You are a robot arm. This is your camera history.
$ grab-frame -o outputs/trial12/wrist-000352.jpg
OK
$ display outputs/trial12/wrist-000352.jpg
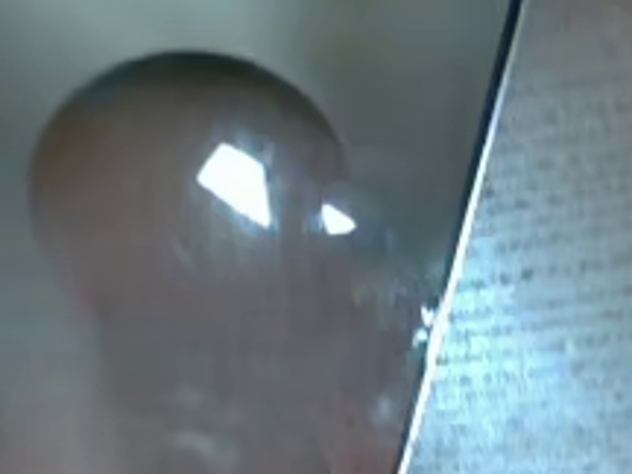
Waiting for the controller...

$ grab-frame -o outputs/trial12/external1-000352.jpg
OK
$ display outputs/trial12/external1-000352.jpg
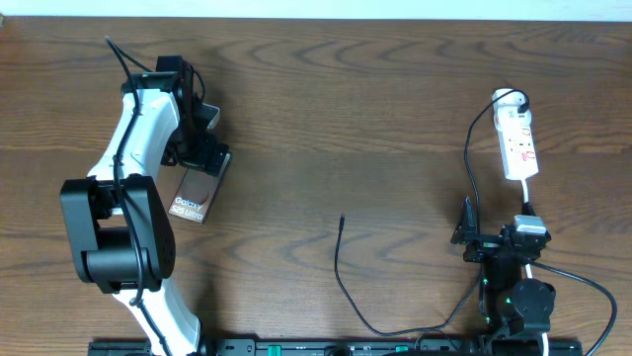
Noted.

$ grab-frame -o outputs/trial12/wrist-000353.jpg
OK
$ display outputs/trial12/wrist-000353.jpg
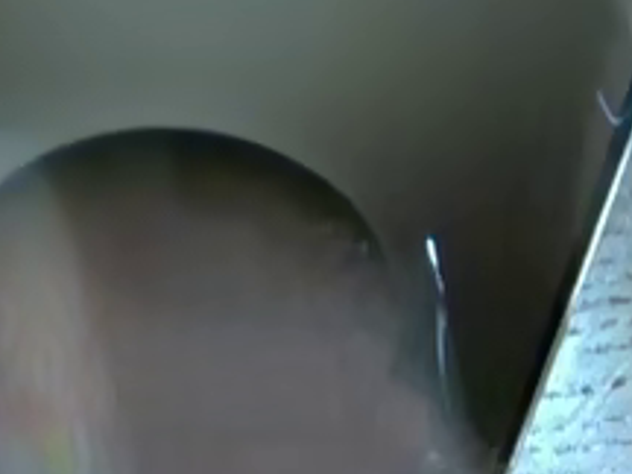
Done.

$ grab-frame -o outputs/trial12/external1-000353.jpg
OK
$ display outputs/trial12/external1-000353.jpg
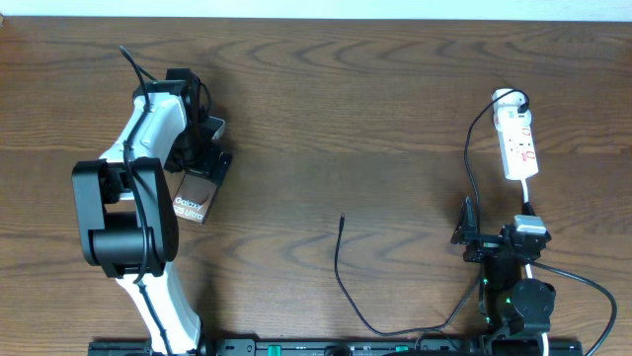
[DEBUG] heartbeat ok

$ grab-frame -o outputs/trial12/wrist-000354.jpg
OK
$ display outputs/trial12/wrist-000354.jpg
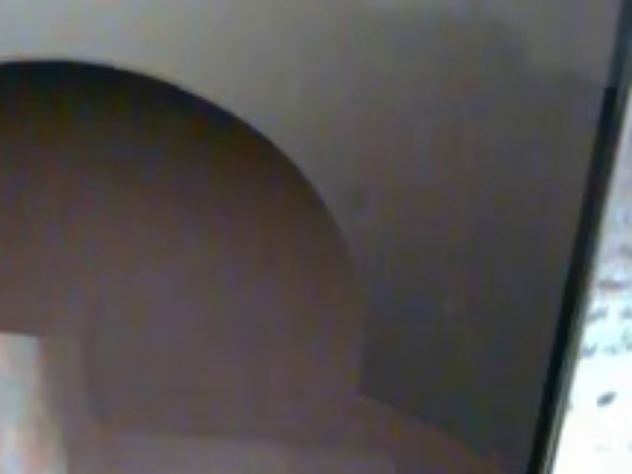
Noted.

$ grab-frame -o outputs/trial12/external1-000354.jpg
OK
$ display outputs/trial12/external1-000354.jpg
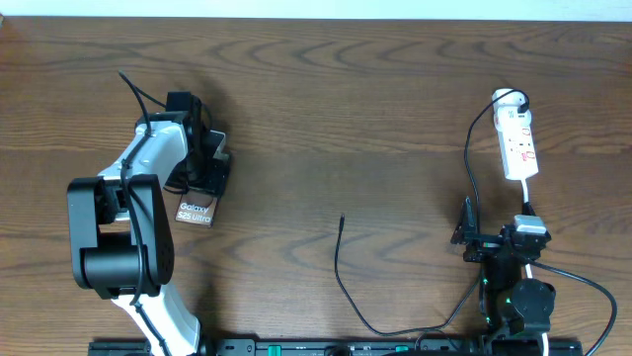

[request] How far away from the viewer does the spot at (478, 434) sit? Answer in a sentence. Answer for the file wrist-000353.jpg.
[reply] In camera coordinates, the spot at (478, 434) has a depth of 109 mm.
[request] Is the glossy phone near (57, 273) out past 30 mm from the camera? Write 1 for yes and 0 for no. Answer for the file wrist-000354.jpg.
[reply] 1
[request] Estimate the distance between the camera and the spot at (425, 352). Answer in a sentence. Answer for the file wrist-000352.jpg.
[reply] From the lens, the spot at (425, 352) is about 150 mm away.
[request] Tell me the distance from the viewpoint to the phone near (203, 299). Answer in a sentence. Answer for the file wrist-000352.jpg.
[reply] The depth of the phone near (203, 299) is 143 mm.
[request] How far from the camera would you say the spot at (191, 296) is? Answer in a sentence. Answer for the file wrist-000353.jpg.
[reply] The camera sees the spot at (191, 296) at a depth of 96 mm.
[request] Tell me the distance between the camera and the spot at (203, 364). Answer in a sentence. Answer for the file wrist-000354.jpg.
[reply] The image puts the spot at (203, 364) at a depth of 77 mm.
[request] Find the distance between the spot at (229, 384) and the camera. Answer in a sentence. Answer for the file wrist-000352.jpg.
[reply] In camera coordinates, the spot at (229, 384) has a depth of 150 mm.
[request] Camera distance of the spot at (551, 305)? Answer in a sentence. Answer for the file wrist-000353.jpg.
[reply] Along the camera's viewing axis, the spot at (551, 305) is 100 mm out.
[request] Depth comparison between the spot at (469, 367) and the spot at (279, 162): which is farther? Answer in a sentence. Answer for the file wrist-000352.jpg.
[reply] Of the spot at (469, 367) and the spot at (279, 162), the one farther from the camera is the spot at (469, 367).
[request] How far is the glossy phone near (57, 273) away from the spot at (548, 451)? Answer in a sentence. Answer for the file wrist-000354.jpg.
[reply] Going straight from the glossy phone near (57, 273) to the spot at (548, 451) covers 50 mm.
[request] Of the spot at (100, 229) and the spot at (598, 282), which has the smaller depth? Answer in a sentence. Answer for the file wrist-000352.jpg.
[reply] Weighing the spot at (100, 229) against the spot at (598, 282) for camera distance, the nearer is the spot at (100, 229).
